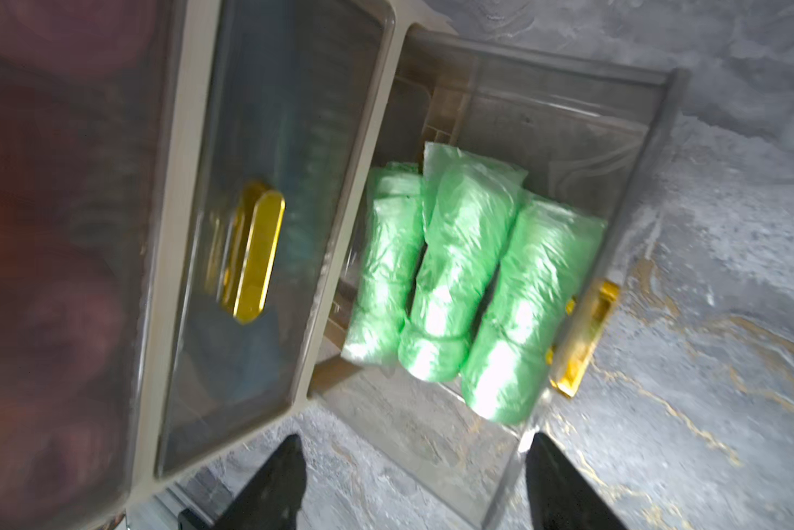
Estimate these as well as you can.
If a curtain were drawn across the photo starting from the right edge, would the gold handle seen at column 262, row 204 be hidden before the centre is?
A. yes B. no
Answer: B
As the camera sees it, on which side, right or left, is the whole green roll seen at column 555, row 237 free to be touched without a sideways swipe also catching the gold handle?
A. left B. right
Answer: B
